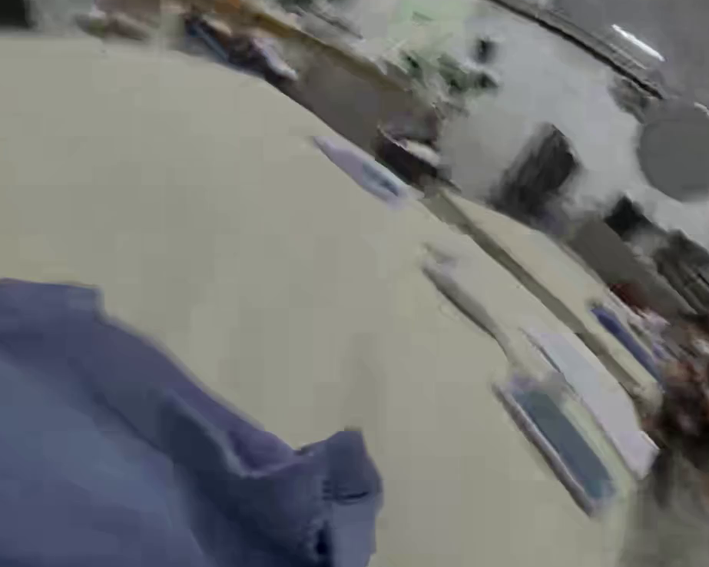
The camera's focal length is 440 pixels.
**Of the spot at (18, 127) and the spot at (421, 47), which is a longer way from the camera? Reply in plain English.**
The spot at (421, 47).

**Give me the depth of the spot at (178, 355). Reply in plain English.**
Roughly 0.204 m from the viewpoint.

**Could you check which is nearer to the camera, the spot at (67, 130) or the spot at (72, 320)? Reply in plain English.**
The spot at (72, 320), by the look of it.

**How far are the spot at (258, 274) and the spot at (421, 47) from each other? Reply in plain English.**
About 5.110 m apart.

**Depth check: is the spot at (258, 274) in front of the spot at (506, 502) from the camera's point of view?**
No.

